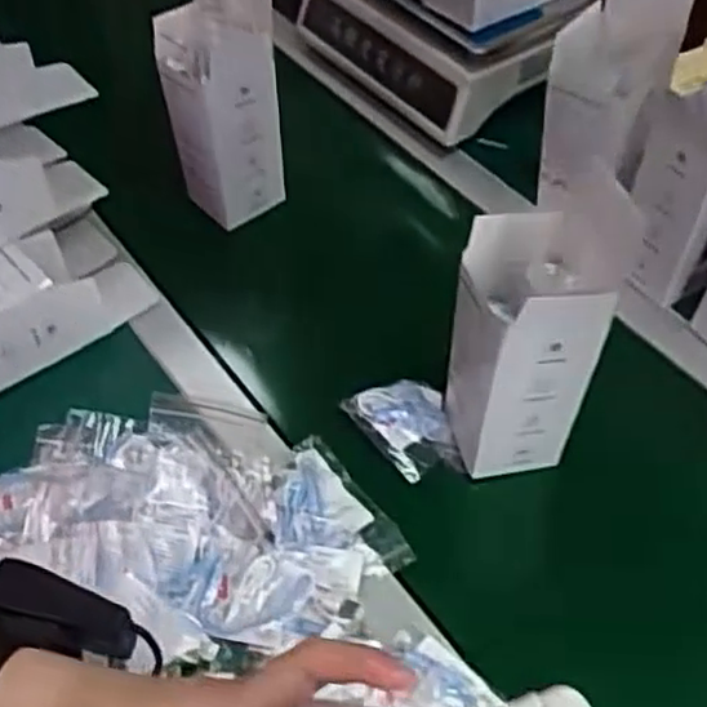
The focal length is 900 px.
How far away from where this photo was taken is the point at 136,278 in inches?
32.31

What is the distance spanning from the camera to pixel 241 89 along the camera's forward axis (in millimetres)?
774

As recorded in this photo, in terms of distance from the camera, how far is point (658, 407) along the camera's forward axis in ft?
2.525

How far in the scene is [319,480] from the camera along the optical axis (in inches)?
27.00

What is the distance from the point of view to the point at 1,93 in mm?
742

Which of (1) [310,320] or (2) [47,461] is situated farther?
(1) [310,320]

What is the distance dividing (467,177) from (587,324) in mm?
371

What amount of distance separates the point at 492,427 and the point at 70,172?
456mm

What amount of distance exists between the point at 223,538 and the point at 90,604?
0.232m

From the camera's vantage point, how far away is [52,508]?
654mm

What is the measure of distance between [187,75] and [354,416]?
335mm

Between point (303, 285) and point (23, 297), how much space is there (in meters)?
0.301

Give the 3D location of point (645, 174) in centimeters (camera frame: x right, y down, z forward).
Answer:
(23.8, -14.6, 74.2)

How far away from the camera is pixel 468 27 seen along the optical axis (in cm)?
87.9

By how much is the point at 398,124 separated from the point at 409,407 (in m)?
0.375

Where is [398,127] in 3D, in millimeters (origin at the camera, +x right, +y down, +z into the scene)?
(47, -238, 952)

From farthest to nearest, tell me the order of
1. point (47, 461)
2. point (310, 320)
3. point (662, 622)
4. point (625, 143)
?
point (310, 320) → point (662, 622) → point (625, 143) → point (47, 461)

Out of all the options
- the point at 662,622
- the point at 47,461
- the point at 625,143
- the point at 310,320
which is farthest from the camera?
the point at 310,320

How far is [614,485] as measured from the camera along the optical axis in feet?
2.569

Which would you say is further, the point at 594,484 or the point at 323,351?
the point at 323,351

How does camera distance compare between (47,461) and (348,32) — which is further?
(348,32)

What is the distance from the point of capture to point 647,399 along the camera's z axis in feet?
2.545

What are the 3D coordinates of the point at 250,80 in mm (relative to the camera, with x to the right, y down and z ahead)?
(-88, -233, 771)
